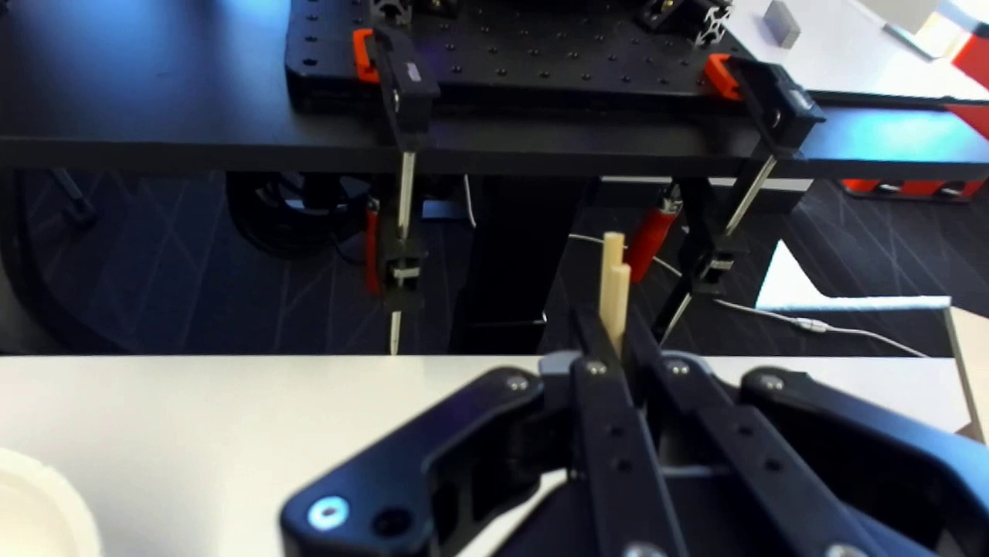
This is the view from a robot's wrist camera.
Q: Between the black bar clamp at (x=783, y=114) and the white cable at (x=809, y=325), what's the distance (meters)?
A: 1.442 m
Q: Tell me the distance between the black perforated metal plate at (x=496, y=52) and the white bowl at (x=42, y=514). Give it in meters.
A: 0.309 m
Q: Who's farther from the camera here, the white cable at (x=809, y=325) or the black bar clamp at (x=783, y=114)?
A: the white cable
